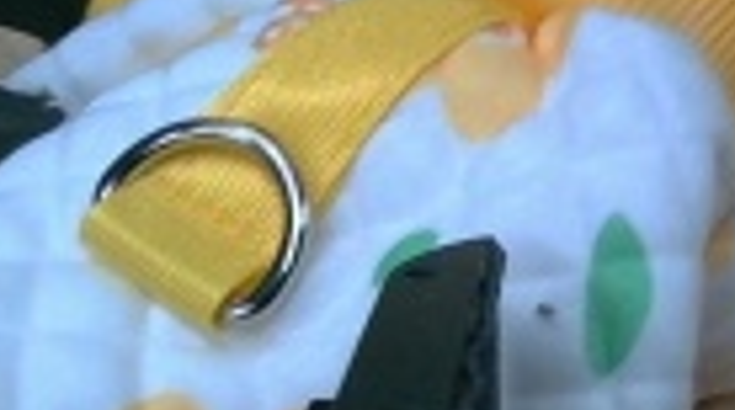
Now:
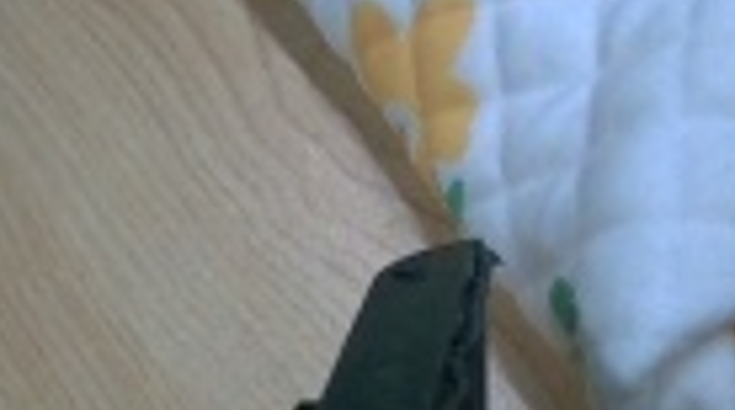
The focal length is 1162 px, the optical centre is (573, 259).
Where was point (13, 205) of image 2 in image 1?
out of view
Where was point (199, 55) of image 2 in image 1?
out of view
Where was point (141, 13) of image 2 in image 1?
out of view
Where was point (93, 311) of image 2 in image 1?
out of view
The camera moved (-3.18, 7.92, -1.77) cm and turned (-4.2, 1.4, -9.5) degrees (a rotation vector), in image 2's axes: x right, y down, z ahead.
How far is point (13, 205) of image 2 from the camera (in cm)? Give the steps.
In image 1: out of view, so can't triangulate
Depth by eye ≈ 15.3 cm
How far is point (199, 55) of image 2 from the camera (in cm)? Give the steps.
In image 1: out of view, so can't triangulate
Depth by eye ≈ 16.4 cm
